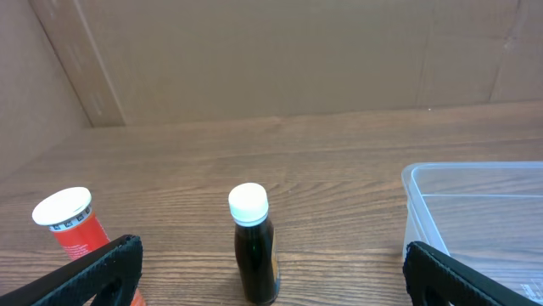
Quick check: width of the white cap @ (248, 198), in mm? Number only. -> 29
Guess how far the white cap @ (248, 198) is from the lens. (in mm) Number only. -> 209
